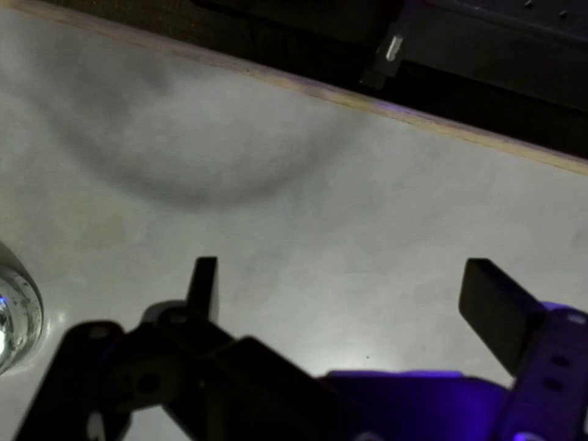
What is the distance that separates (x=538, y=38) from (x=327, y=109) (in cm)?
16.2

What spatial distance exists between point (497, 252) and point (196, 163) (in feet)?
0.725

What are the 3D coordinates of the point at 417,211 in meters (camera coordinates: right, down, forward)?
(0.086, -0.007, 0.322)

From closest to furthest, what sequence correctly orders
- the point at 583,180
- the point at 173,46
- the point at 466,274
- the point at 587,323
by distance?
the point at 587,323 < the point at 466,274 < the point at 173,46 < the point at 583,180

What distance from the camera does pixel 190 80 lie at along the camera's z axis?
0.306m

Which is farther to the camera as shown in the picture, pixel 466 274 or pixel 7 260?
pixel 7 260

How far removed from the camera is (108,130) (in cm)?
30.5

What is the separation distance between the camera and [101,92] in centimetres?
30.3

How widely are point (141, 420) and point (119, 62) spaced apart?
0.847 feet

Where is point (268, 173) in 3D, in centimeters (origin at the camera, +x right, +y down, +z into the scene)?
(-1.8, -3.3, 31.4)

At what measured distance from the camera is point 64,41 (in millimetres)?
299

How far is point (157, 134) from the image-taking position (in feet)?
1.009

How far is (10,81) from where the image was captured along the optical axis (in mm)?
299

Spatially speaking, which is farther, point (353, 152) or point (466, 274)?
point (353, 152)

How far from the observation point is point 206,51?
30.6 centimetres

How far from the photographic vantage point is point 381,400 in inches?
3.48

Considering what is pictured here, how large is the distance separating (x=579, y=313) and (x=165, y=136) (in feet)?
0.856

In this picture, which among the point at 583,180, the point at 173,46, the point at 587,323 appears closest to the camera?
the point at 587,323

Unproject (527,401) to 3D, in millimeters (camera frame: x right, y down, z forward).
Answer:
(40, 31, 81)

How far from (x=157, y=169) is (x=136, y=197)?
0.025 metres

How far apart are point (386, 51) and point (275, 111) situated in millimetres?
82

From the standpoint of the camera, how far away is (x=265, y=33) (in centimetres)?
34.1
